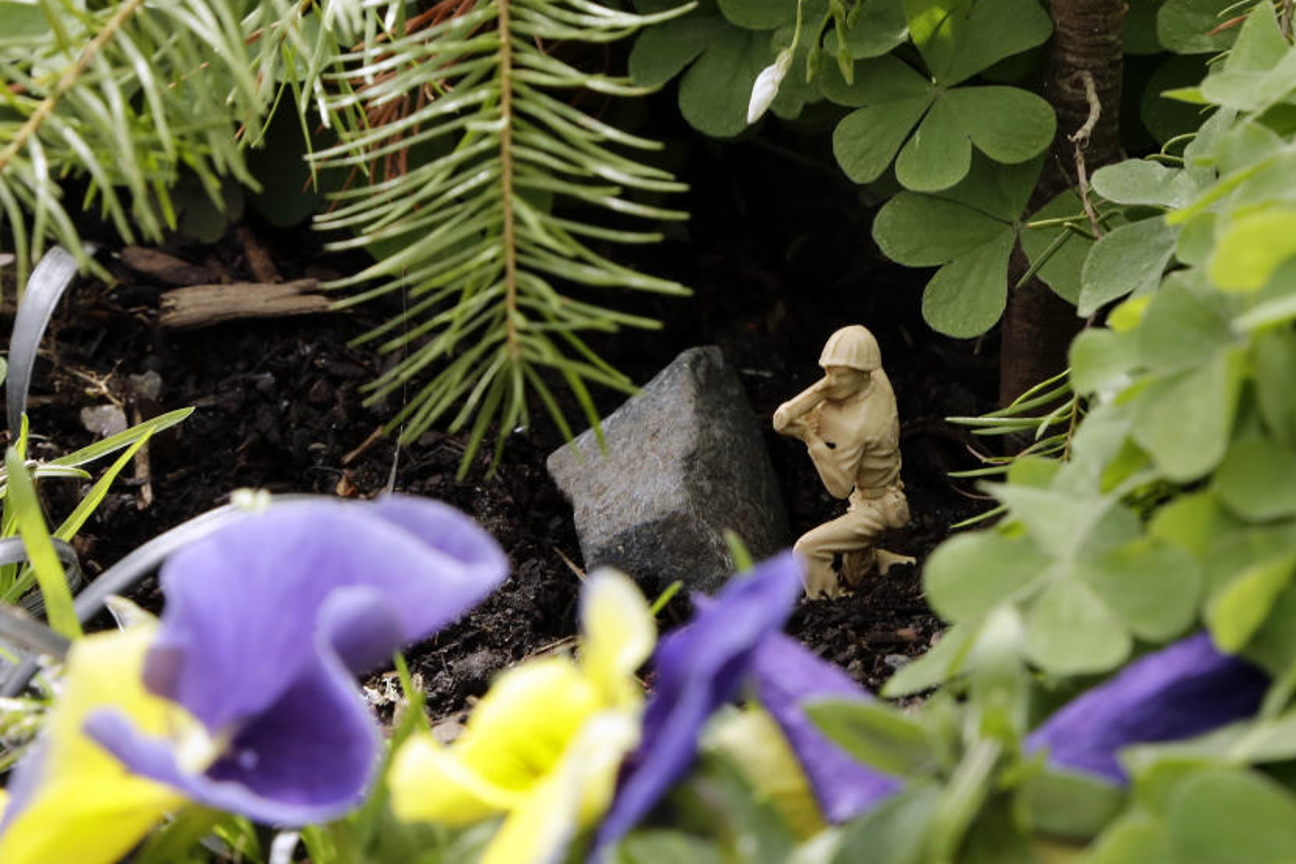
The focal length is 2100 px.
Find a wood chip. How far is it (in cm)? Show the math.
Location: (240, 303)
Endpoints: (161, 309), (326, 295)
Size in pixels = √((326 - 161)² + (309 - 295)²) = 166 px
Actual size ≈ 3.7 cm
Depth = focal length · actual size / size in pixels = 2100 · 3.7 / 166 = 46.8 cm
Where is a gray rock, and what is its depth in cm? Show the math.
Location: (674, 481)
Endpoints: (624, 571), (733, 375)
Size in pixels = √((733 - 624)² + (571 - 375)²) = 224 px
Actual size ≈ 4.5 cm
Depth = focal length · actual size / size in pixels = 2100 · 4.5 / 224 = 42.2 cm
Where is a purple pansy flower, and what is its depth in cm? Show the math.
Location: (297, 646)
Endpoints: (156, 780), (446, 506)
Size in pixels = √((446 - 156)² + (780 - 506)²) = 399 px
Actual size ≈ 4.4 cm
Depth = focal length · actual size / size in pixels = 2100 · 4.4 / 399 = 23.2 cm
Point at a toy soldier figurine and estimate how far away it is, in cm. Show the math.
Location: (849, 460)
Endpoints: (849, 326), (852, 585)
Size in pixels = √((852 - 849)² + (585 - 326)²) = 259 px
Actual size ≈ 4.9 cm
Depth = focal length · actual size / size in pixels = 2100 · 4.9 / 259 = 39.7 cm
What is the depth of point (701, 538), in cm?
40.5
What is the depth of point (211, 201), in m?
0.479
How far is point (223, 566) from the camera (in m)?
0.230
